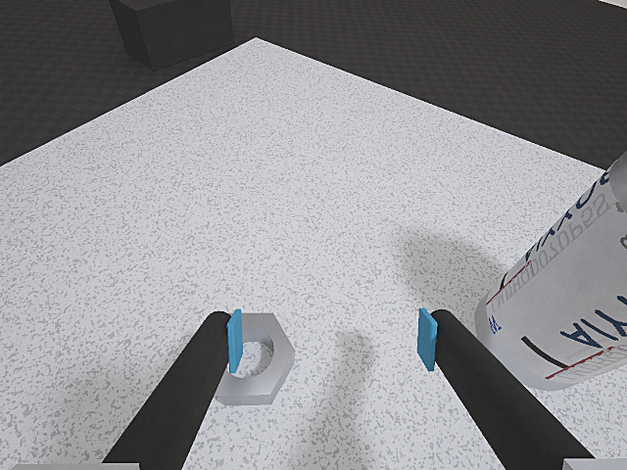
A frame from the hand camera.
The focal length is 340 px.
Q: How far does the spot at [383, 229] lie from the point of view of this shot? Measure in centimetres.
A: 23.8 centimetres
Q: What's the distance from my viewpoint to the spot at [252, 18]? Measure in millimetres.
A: 2389 millimetres
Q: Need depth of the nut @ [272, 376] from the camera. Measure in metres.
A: 0.154 metres
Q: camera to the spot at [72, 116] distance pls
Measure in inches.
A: 62.1 inches
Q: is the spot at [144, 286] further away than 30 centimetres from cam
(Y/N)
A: N
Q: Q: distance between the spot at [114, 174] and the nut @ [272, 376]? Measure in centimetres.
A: 19.6 centimetres
